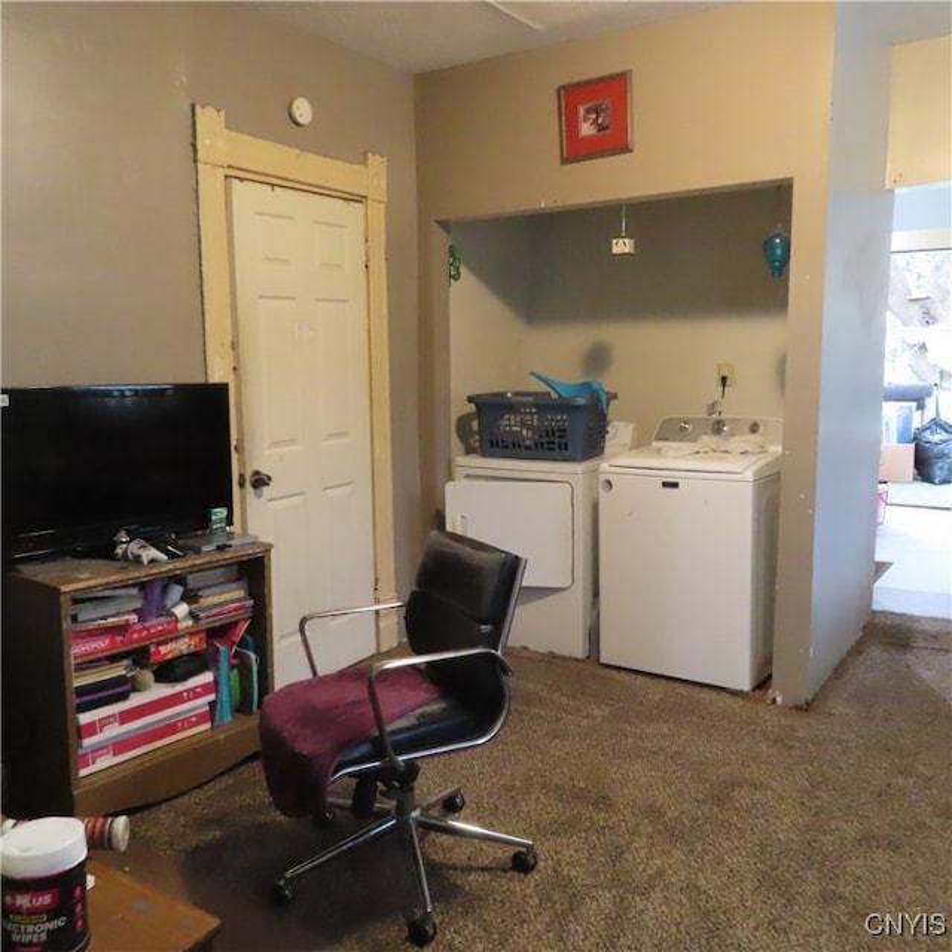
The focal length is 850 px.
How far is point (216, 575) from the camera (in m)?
2.658
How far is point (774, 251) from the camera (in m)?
3.355
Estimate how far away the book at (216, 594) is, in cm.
264.5
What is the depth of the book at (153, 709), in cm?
241.6
